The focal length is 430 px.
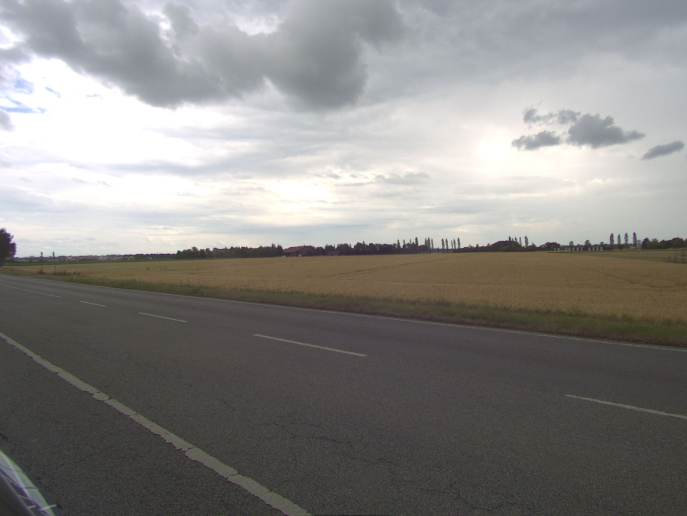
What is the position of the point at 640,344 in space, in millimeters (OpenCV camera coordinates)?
(5286, 1483, 7504)

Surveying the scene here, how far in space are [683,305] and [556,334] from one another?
716 cm

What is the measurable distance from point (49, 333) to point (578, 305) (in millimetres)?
13811

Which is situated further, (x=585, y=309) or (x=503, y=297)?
(x=503, y=297)

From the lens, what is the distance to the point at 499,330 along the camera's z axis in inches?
355

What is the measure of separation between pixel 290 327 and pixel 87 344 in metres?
3.99

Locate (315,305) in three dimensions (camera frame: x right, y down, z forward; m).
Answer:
(-0.90, 1.50, 13.84)

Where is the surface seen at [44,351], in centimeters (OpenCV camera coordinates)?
(-500, 153, 729)

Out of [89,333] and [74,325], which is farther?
[74,325]

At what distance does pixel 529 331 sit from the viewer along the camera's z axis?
893 cm

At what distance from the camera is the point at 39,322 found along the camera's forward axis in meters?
11.3

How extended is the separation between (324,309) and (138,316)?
5.34m

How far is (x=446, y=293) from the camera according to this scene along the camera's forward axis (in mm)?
17455

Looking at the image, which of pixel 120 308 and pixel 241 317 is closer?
pixel 241 317

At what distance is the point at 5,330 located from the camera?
981 cm

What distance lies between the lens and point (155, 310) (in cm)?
1364

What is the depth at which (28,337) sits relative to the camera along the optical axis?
29.2 ft

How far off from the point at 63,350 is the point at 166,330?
7.43ft

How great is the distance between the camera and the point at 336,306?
13.4m

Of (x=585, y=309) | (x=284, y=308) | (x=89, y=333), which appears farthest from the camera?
(x=284, y=308)

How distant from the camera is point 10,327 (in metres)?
10.5

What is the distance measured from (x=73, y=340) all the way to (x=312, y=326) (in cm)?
476

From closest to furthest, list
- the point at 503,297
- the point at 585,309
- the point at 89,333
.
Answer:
the point at 89,333, the point at 585,309, the point at 503,297
